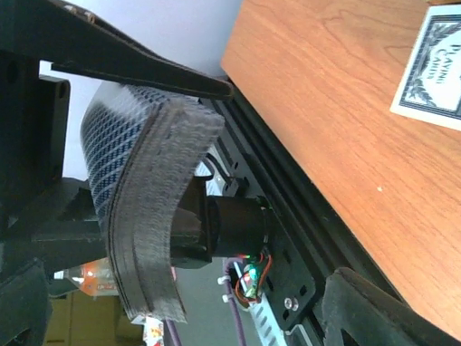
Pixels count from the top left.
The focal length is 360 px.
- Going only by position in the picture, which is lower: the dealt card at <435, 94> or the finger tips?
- the finger tips
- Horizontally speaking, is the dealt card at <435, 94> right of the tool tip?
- yes
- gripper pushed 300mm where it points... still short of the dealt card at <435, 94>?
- no
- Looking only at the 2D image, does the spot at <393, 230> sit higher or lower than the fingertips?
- higher
